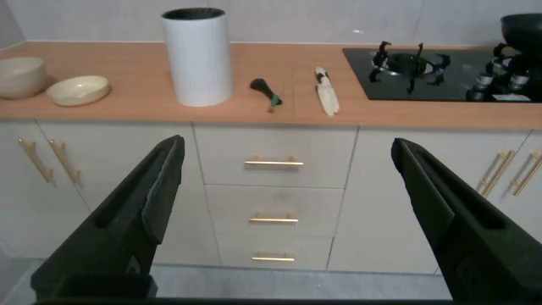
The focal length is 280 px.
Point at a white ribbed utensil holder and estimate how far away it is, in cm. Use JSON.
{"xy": [198, 54], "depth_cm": 56.5}
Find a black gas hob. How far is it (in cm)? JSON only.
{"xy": [440, 68], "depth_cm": 81.0}
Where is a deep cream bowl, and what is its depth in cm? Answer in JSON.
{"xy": [19, 76], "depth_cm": 63.7}
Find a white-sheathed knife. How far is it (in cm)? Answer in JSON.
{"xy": [327, 91], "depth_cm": 66.9}
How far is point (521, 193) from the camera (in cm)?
76.0
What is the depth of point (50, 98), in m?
0.674
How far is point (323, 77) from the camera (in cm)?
73.1
